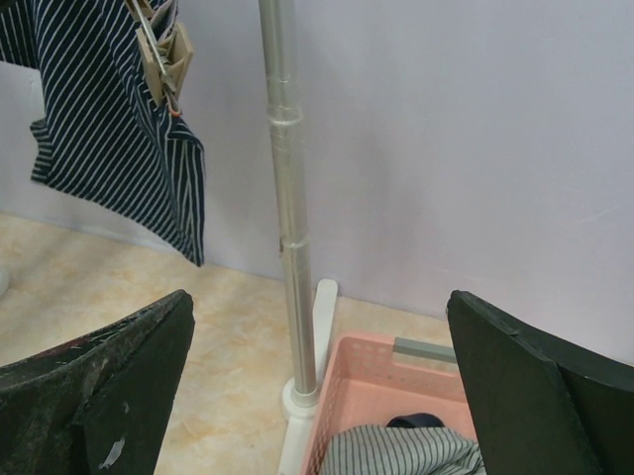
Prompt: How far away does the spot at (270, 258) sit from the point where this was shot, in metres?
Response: 0.64 metres

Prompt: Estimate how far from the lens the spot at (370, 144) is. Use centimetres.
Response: 48 centimetres

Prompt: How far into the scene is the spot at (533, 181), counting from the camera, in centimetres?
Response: 44 centimetres

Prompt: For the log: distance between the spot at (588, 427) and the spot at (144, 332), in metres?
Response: 0.10 metres

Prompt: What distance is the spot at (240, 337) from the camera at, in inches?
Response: 23 inches

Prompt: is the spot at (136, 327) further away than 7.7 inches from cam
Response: no

